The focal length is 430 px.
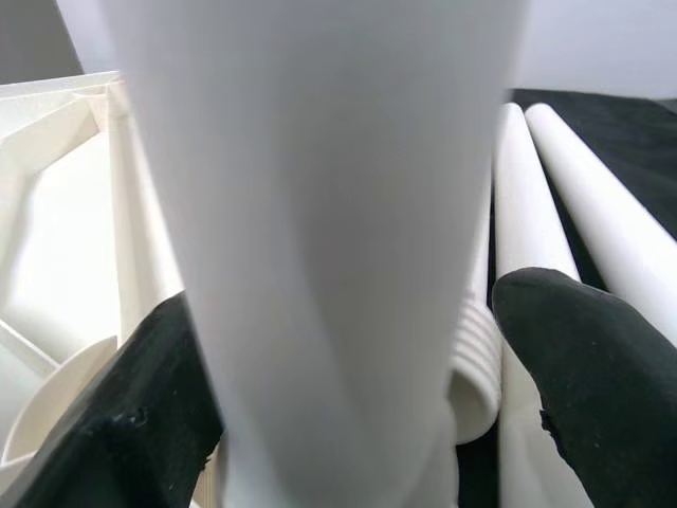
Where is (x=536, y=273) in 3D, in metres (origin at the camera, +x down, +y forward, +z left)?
(0.006, 0.096, -0.045)

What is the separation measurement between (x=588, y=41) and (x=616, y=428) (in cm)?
46.9

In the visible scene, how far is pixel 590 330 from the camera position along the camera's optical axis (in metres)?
0.071

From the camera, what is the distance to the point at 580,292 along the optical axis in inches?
3.10

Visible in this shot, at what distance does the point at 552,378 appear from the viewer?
7.5 cm

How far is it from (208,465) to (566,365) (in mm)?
64

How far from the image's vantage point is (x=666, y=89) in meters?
0.428

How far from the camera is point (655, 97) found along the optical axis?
43.3 centimetres

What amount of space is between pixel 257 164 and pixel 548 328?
0.208 ft

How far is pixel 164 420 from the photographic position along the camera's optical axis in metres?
0.062

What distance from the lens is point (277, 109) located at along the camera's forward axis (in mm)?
91

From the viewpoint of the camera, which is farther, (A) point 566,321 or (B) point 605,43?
(B) point 605,43

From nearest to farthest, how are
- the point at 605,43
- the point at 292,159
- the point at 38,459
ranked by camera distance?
the point at 38,459 → the point at 292,159 → the point at 605,43

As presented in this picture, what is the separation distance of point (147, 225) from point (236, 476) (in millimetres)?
164

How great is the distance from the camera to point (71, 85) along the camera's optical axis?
41.9 centimetres

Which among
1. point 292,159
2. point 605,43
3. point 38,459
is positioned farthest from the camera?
point 605,43

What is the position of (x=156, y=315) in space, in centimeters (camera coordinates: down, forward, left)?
(1.2, 7.4, 3.1)

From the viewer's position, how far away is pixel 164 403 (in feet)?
0.205

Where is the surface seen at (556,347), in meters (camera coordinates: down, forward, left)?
(0.018, 0.075, -0.039)

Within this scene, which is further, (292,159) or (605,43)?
(605,43)
